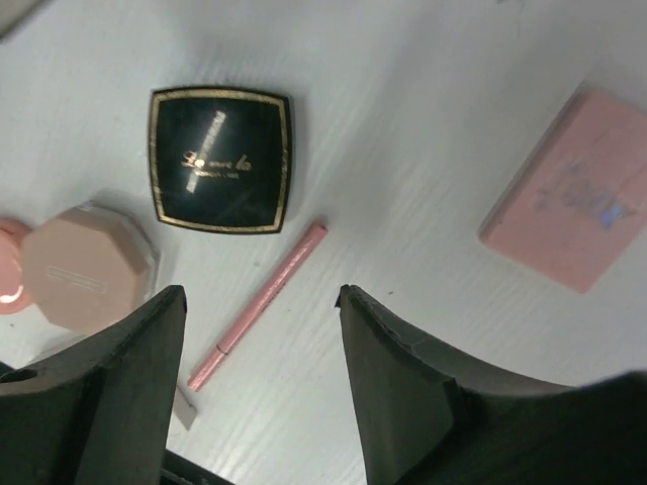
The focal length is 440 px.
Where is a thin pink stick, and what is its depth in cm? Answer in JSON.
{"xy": [316, 231], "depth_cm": 21.6}
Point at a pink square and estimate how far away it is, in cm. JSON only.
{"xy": [612, 166], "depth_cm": 18.1}
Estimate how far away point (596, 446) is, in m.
0.039
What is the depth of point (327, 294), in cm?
23.0
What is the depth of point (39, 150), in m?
0.229
